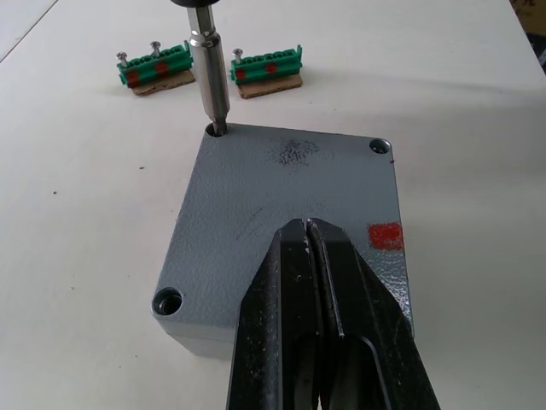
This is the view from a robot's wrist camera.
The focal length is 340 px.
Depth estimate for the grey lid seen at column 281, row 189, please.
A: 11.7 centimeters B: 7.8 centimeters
A
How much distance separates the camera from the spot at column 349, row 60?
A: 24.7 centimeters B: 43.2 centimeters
A
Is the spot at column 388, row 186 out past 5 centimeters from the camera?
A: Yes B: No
A
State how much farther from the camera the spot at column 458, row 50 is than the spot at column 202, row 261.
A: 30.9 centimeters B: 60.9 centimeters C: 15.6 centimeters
C
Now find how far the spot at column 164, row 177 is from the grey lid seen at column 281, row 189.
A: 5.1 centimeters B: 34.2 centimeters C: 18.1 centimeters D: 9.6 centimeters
D
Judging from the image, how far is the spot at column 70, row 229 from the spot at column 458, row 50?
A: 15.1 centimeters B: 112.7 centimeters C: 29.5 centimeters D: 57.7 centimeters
C
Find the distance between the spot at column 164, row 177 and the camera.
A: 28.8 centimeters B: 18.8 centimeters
B
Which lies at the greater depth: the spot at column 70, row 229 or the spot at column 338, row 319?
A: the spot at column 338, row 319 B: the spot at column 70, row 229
B
